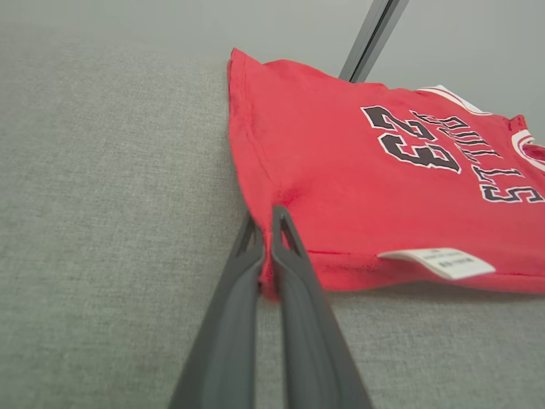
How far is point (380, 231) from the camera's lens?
0.552 ft

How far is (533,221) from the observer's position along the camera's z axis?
0.215 metres

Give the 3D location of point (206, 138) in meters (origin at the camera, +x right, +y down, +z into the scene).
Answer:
(-0.048, -0.048, 0.200)

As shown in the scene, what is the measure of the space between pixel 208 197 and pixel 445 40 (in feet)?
2.117

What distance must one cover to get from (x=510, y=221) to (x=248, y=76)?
0.812ft

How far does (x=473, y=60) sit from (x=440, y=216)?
0.594m

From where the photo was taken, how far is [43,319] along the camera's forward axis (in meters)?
0.113

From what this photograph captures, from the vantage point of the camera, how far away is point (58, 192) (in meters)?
0.148

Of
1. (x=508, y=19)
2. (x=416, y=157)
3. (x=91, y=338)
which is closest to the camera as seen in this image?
(x=91, y=338)

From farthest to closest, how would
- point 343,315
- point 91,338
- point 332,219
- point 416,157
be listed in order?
point 416,157 → point 332,219 → point 343,315 → point 91,338

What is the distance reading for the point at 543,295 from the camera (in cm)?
18.4

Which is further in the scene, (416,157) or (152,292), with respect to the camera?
(416,157)

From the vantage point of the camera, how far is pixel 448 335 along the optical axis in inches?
5.91

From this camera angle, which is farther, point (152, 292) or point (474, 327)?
point (474, 327)

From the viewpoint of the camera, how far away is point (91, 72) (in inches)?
8.94

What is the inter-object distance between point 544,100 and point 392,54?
42.5 centimetres

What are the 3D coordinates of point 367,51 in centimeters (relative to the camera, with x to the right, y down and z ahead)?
(20.3, -32.8, 57.8)

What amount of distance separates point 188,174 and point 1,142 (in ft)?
0.367

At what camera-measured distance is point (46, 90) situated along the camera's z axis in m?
0.199

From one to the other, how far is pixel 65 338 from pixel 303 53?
614mm

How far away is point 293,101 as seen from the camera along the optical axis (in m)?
0.240

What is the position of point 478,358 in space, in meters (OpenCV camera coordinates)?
(0.112, 0.084, 0.147)

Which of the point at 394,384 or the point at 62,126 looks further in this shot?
the point at 62,126
